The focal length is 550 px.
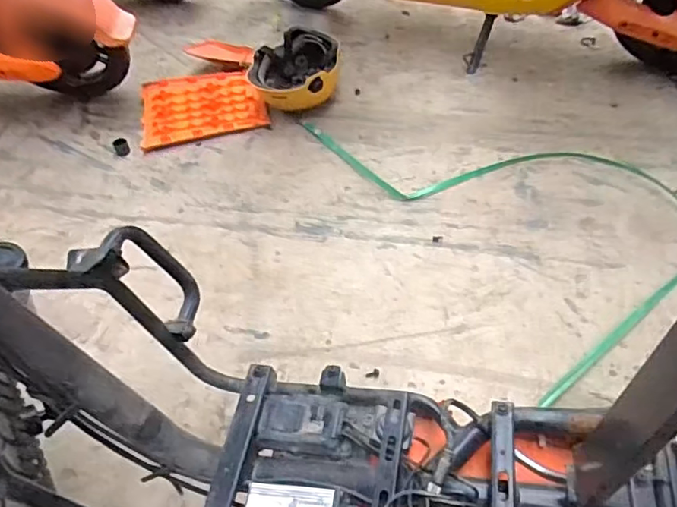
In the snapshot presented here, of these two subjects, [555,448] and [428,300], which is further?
[428,300]

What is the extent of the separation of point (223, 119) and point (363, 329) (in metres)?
0.73

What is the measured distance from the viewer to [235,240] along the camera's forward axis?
1214 millimetres

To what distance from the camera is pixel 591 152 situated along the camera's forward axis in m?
1.31

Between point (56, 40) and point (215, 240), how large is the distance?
718 mm

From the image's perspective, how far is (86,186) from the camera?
1.36 meters

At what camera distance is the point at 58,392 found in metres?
0.50

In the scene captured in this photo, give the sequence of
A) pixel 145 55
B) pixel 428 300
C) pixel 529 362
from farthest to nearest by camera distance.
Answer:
pixel 145 55, pixel 428 300, pixel 529 362

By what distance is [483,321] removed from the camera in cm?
103.5

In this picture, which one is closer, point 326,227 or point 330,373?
point 330,373

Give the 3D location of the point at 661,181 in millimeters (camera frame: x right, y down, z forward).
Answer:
(744, -166, 1228)

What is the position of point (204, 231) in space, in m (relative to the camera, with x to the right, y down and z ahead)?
(-0.294, -0.049, 1.238)

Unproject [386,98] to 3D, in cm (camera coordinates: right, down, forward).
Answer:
(13.2, -42.7, 151.4)

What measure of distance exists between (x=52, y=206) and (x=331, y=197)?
64.5cm

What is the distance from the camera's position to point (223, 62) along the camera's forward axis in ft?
5.17

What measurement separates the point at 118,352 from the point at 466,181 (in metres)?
0.82

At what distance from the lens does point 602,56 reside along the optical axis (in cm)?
155.7

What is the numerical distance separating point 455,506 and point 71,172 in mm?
1236

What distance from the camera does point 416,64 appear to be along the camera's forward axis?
1.60 metres

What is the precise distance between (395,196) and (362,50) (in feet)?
2.04

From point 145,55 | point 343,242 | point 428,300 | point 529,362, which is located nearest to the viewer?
point 529,362

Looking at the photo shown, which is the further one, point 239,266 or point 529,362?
point 239,266

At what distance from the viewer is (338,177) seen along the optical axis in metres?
1.32
